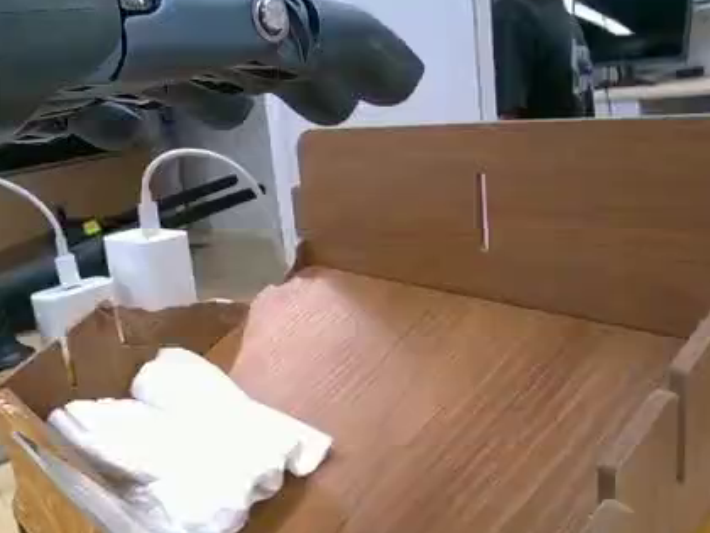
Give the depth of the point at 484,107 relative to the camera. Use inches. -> 22.3in
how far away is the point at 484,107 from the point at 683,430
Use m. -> 0.449m
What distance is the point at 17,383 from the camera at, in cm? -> 24.0cm
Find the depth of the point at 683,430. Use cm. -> 14.4cm
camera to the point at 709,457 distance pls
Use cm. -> 15.2cm
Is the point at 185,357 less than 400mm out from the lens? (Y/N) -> Y
